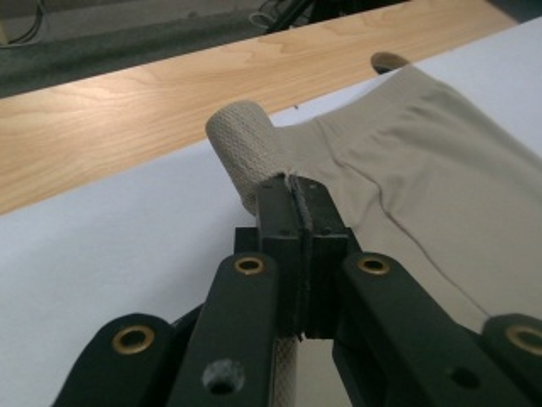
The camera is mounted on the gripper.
- Tell me if the spot at (317, 78) is farther away than the ribbed waistband at (243, 139).
- Yep
- Tell which is farther away: the spot at (46, 144) or the spot at (331, 209).
- The spot at (46, 144)
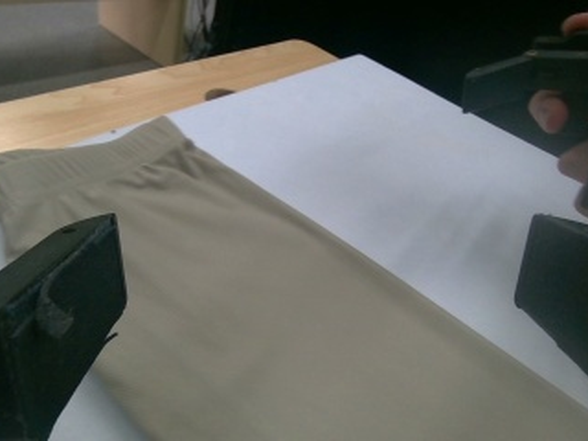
- Tell me if the spot at (561, 267) is farther away than the elastic waistband at (85, 155).
- Nope
- Tell which is farther away: the spot at (563, 105) or the spot at (41, 37).
- The spot at (41, 37)
